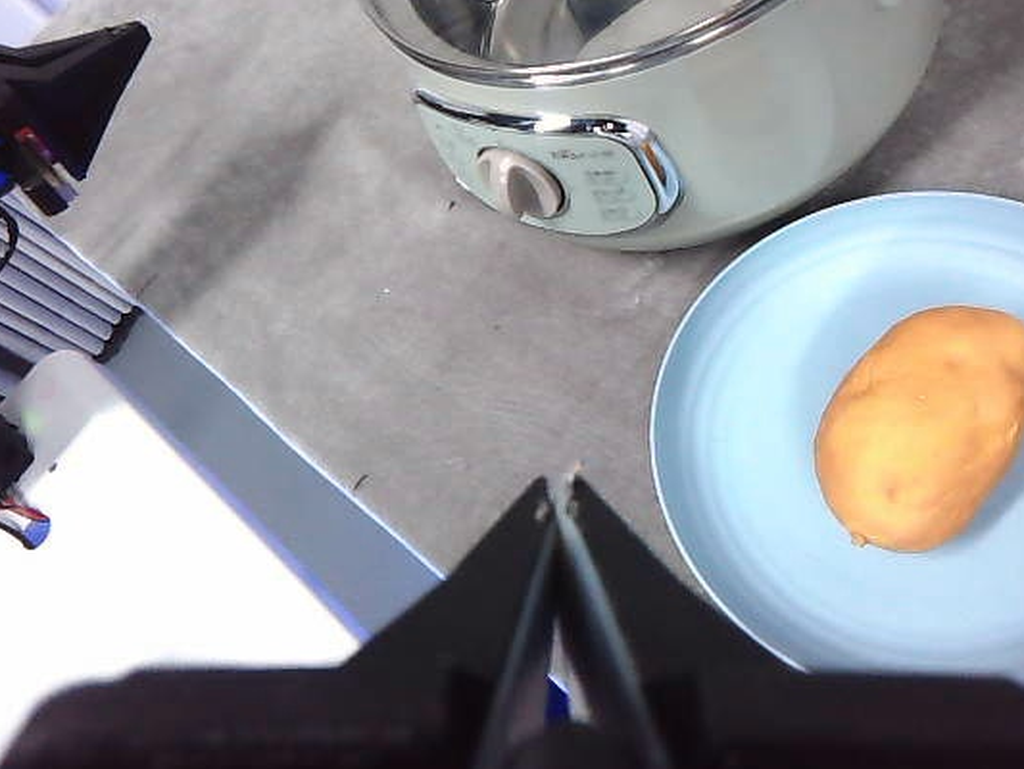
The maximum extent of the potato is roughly 9.4 cm.
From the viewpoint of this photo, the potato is 28.5 cm away.
